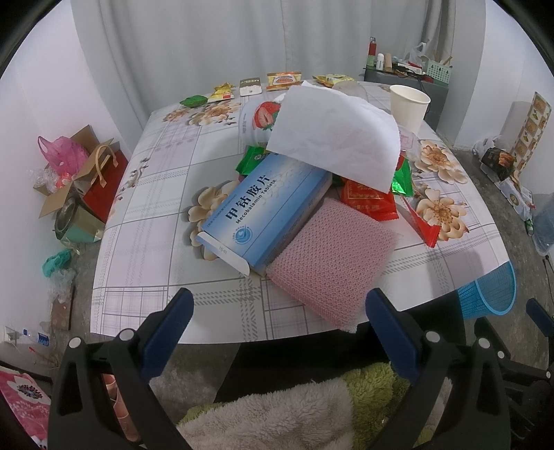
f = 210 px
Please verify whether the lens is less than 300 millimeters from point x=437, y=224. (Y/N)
Y.

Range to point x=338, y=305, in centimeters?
Approximately 15.0 centimeters.

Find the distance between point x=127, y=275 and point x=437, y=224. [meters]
Approximately 0.379 meters.

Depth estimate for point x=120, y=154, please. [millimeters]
Approximately 826 millimeters.

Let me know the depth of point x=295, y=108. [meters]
Approximately 0.178 meters.

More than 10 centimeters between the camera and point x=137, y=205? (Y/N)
Y.

